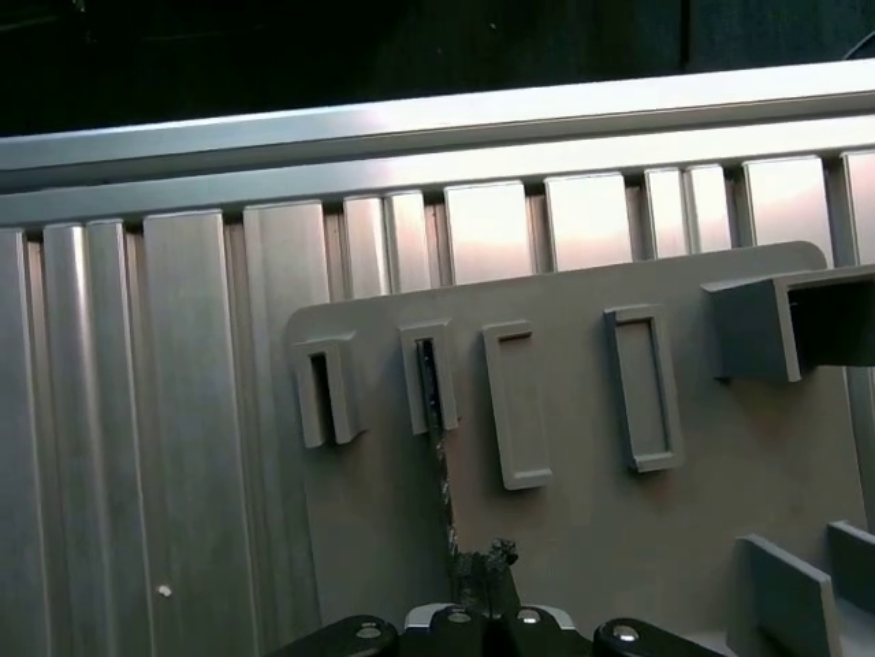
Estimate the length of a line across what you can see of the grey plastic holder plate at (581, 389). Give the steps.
True size ≈ 20.8 cm
Edge pixels: (307, 497), (851, 425)
Size in the image = √((851 − 307)² + (497 − 425)²) = 549 px
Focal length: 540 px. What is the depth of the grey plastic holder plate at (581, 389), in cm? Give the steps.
Depth = focal length × true size ÷ size in the image = 540 × 20.8 ÷ 549 = 20.5 cm
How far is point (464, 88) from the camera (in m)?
1.018
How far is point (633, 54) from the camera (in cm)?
103.8
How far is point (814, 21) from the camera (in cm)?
106.5
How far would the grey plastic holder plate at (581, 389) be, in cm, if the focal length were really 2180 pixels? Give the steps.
Depth = focal length × true size ÷ size in the image = 2180 × 20.8 ÷ 549 = 82.6 cm
